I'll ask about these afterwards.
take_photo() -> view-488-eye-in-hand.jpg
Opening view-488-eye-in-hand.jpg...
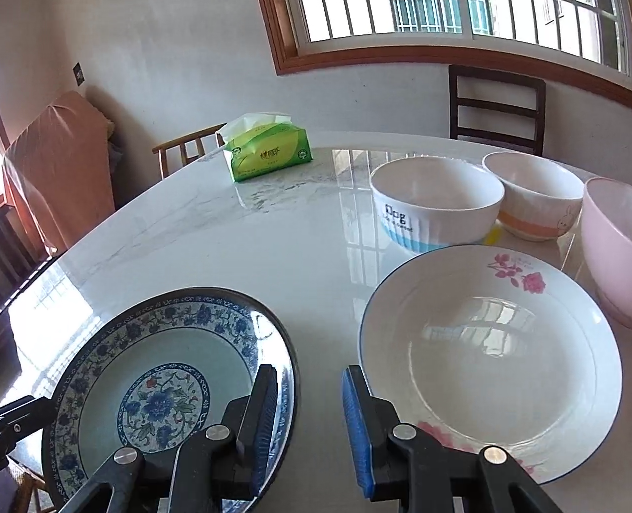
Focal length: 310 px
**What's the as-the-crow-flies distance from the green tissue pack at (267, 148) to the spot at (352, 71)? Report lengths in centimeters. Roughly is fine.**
Estimated: 80 centimetres.

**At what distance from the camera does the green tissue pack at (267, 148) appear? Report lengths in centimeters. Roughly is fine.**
Estimated at 46 centimetres.

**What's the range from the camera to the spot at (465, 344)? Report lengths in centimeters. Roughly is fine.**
Roughly 18 centimetres from the viewpoint.

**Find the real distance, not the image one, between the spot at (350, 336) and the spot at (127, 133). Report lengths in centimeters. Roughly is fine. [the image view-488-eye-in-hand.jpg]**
230 centimetres

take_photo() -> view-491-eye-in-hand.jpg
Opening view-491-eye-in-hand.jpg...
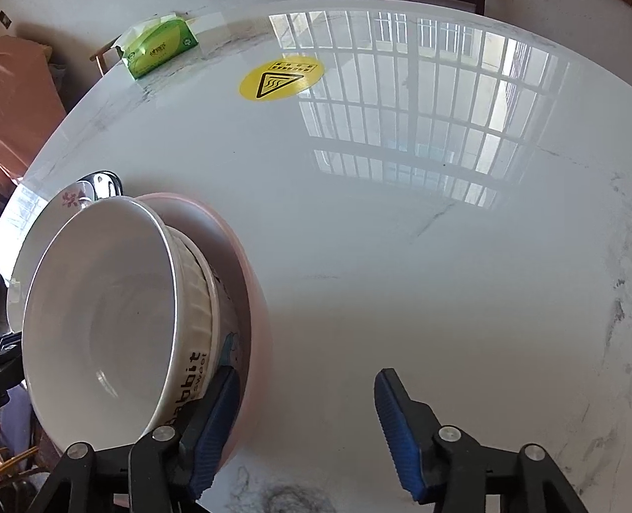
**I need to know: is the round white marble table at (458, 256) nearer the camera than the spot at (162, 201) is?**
no

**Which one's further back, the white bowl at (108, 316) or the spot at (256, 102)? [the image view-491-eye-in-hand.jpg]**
The spot at (256, 102), I'd say.

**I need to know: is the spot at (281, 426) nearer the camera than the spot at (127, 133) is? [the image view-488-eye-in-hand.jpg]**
yes

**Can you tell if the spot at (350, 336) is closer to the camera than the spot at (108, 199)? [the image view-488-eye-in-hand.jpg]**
yes

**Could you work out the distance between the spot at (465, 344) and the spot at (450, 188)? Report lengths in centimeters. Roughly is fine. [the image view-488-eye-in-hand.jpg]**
16 centimetres

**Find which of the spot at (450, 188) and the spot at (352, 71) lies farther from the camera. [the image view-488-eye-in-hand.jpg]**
The spot at (352, 71) is further.

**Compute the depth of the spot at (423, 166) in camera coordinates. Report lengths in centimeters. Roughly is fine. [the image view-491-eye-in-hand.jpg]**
I'd estimate 21 centimetres.

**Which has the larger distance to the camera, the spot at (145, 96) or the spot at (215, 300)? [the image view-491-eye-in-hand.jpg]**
The farther one is the spot at (145, 96).

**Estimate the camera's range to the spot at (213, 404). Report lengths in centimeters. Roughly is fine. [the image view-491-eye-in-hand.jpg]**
The spot at (213, 404) sits about 8 centimetres away.

